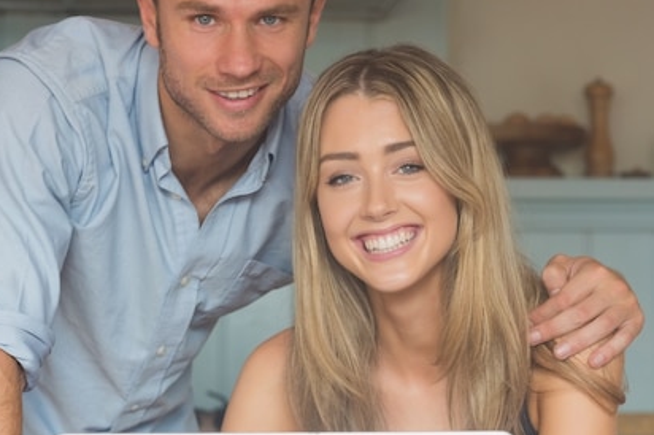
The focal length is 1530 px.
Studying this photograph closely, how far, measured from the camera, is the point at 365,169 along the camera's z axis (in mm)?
1808

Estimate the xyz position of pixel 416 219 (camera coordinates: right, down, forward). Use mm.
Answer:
(106, 3, 1807)

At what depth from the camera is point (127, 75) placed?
193 cm

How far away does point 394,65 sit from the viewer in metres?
1.85

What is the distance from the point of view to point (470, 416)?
1.88 meters

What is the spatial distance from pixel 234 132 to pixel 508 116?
1806mm

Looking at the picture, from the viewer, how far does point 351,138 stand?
5.95ft

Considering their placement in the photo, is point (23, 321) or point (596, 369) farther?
point (596, 369)

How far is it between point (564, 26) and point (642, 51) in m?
0.20

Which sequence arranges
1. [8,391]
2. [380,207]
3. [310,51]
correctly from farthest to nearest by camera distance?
[310,51] → [380,207] → [8,391]

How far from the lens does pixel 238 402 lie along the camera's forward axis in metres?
1.95

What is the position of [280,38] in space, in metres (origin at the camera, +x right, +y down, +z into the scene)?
(-0.05, -0.21, 1.79)

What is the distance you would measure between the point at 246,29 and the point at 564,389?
56 cm

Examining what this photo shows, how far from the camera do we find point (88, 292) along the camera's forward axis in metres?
1.96

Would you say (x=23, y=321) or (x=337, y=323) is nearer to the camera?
(x=23, y=321)

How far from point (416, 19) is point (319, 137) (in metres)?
1.50

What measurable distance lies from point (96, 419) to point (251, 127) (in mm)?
500

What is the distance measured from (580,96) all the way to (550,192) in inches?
12.1

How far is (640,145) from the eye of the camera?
11.9 ft

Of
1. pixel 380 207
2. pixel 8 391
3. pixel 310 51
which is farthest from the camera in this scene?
pixel 310 51

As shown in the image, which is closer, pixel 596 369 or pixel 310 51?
pixel 596 369

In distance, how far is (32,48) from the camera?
181cm

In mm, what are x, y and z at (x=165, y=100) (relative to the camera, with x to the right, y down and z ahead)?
(-203, -147, 1934)
